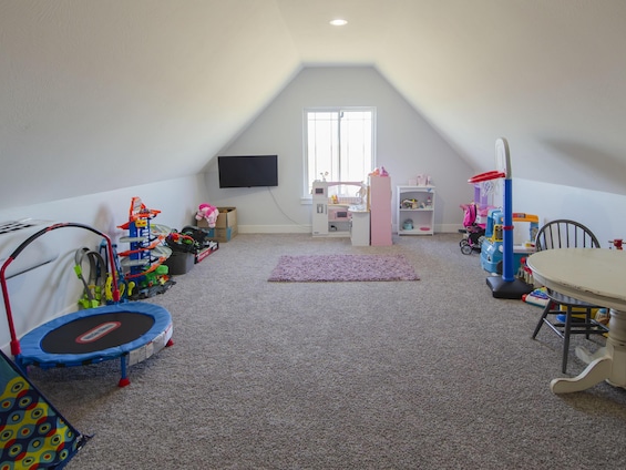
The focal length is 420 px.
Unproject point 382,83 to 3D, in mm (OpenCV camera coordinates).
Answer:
(1011, -2182, 5964)

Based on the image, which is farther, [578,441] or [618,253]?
[618,253]

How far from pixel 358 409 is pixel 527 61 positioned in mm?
2122

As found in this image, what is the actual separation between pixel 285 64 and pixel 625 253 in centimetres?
395

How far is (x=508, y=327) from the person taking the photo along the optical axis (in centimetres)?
292

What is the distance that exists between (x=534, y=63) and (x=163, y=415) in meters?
2.71

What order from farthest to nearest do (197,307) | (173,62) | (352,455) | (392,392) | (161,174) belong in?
(161,174) → (197,307) → (173,62) → (392,392) → (352,455)

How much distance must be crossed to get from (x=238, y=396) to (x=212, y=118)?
3073 mm

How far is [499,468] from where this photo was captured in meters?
1.65

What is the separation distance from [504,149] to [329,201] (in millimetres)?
3117

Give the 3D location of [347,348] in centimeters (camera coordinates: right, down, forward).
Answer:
(22, 74, 269)

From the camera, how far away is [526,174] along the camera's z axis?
4.27m

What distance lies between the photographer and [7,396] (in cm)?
183

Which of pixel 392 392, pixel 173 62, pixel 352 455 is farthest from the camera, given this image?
pixel 173 62

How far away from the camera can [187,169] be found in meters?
5.37

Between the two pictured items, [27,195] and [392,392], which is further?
[27,195]

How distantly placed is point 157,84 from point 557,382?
2953 mm

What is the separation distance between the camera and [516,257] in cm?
385

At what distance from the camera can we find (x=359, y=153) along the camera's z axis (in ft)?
20.8

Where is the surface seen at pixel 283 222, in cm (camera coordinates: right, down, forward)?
(-46, -20, 641)

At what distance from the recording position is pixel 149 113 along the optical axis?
9.99 feet

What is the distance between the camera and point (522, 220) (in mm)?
3943

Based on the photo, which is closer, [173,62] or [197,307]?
[173,62]
